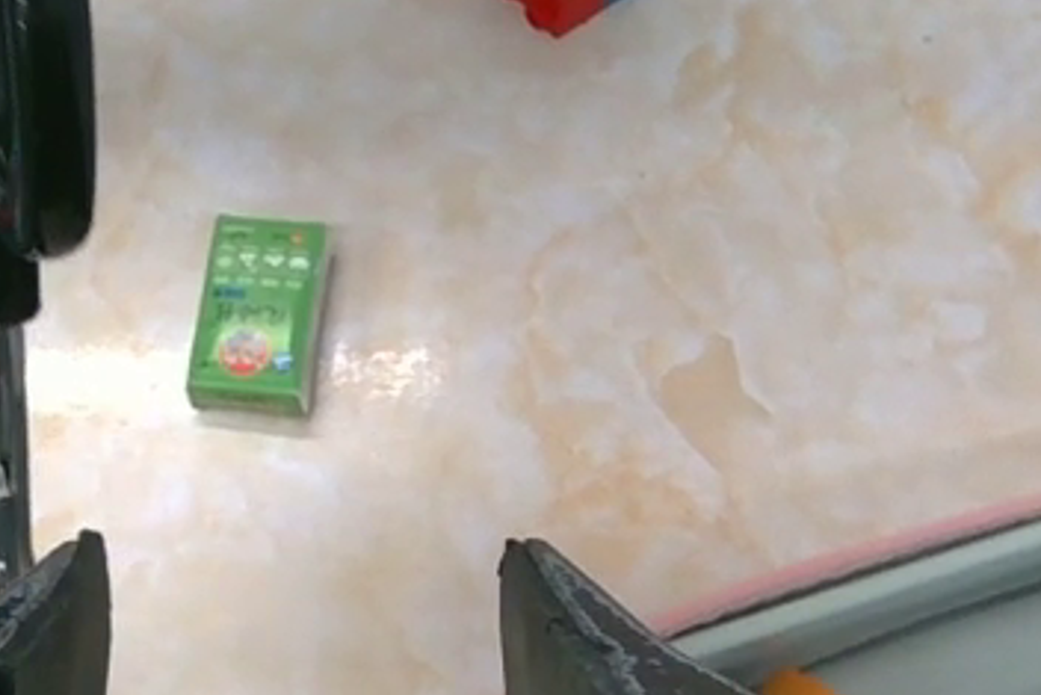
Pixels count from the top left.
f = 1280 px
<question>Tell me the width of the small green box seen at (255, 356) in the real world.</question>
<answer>Just about 3.7 centimeters.</answer>
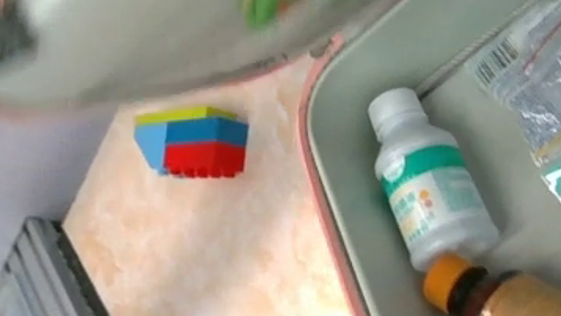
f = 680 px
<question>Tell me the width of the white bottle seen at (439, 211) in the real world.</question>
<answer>Just about 4.1 centimeters.</answer>
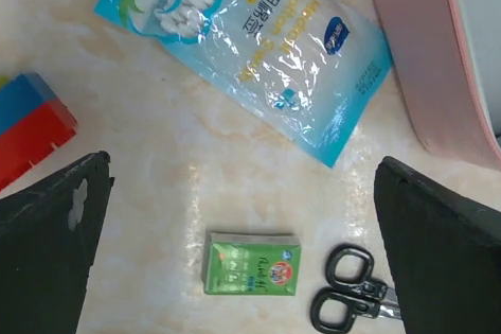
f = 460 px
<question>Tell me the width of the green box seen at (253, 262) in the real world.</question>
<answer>Just about 3.6 centimeters.</answer>
